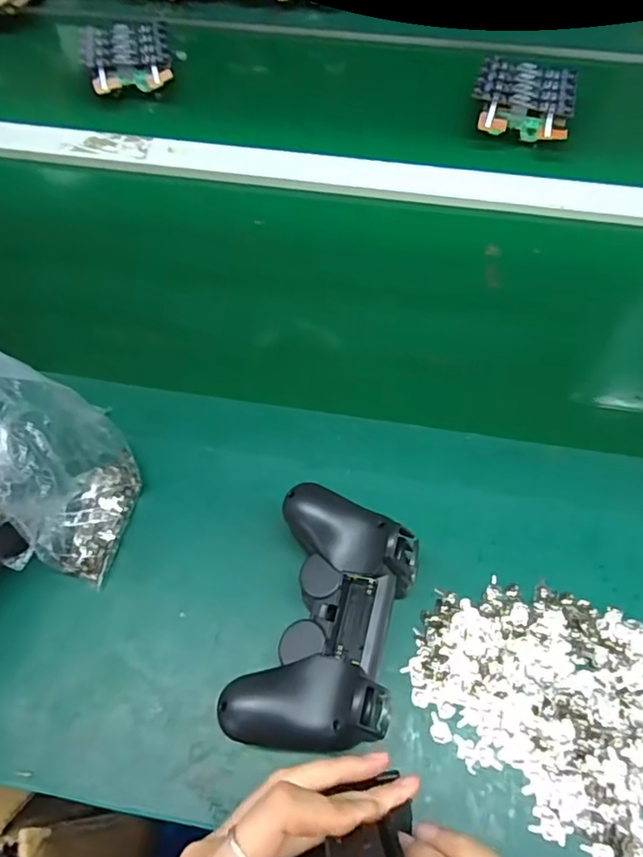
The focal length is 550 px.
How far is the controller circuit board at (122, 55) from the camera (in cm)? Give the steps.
Opposite edges: (81, 57), (173, 57)
Physical span ≈ 12.5 cm
Span in the image = 173 - 81 = 92 px
Depth = focal length · physical span / span in the image = 550 · 12.5 / 92 = 74.7 cm
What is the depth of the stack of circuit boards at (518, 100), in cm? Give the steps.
Opposite edges: (471, 96), (576, 96)
Physical span ≈ 13.1 cm
Span in the image = 576 - 471 = 105 px
Depth = focal length · physical span / span in the image = 550 · 13.1 / 105 = 68.6 cm
